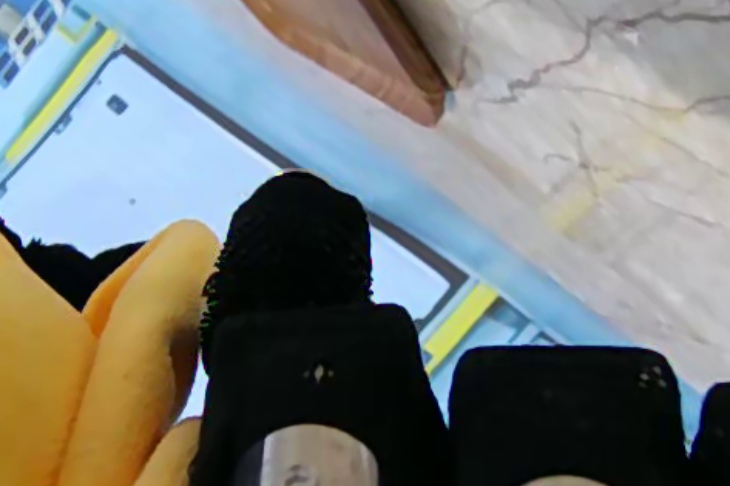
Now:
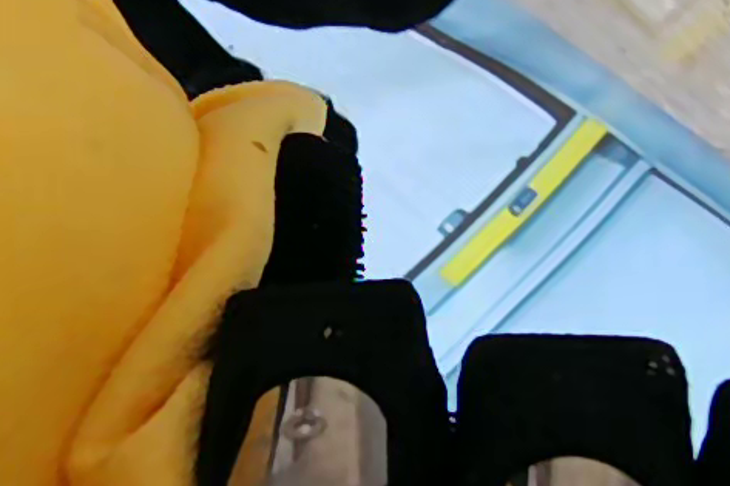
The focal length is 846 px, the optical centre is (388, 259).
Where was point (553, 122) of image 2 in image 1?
[447, 285]
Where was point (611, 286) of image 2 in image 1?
hidden
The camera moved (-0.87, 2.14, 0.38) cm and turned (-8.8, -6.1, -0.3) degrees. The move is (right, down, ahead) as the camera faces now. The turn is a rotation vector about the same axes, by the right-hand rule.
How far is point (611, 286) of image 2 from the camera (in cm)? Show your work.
Match in image 1: hidden, so can't triangulate
Depth ≈ 49.1 cm
